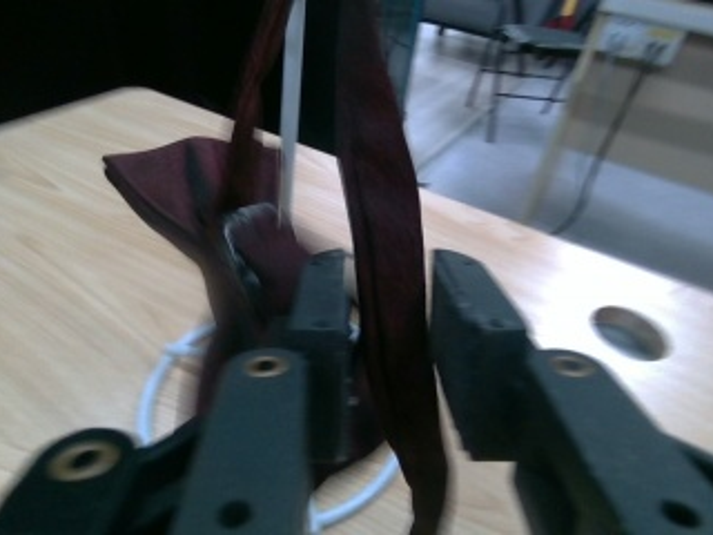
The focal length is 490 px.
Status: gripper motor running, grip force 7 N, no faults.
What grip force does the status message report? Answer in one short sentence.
The reported grip force is 7 N.
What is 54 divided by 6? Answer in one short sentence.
54 divided by 6 is 9.
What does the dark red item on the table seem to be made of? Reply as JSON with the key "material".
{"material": "fabric"}
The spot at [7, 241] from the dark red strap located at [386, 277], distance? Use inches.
13.1
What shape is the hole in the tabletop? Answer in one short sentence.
The hole in the tabletop is round.
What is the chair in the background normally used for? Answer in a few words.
Sitting on
